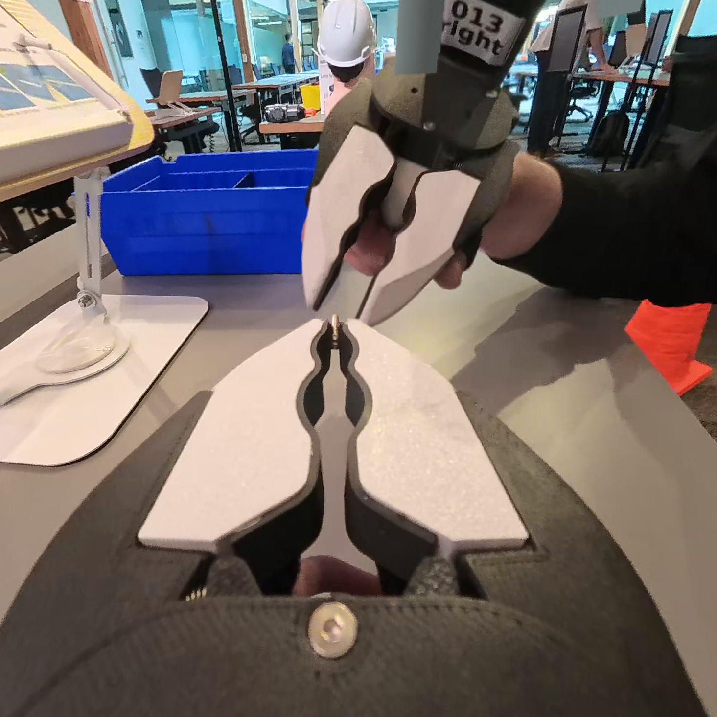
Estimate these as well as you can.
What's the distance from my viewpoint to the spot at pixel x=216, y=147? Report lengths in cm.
437.6 centimetres

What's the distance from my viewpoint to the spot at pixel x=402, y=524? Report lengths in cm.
6.6 centimetres

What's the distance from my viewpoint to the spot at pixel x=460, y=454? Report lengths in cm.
7.9 centimetres

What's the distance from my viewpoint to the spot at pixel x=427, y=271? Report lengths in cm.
17.4 centimetres

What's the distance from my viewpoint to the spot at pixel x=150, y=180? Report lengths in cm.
54.8 centimetres

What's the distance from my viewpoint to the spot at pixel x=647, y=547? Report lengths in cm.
21.1 centimetres

